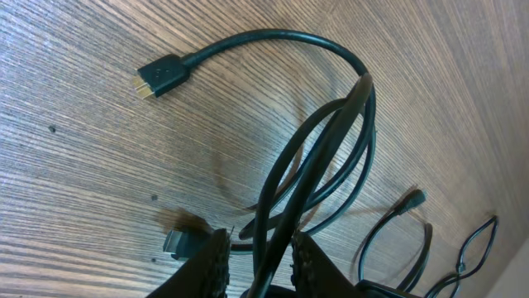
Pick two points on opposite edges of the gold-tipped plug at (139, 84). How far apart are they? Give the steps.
Physical span ≈ 1.1 cm
Edges: (134, 77), (148, 96)
Span in pixels = sqrt((148 - 134)^2 + (96 - 77)^2) = 24 px
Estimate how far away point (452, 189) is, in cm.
36.7
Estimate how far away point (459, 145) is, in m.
0.330
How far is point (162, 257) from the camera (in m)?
0.180
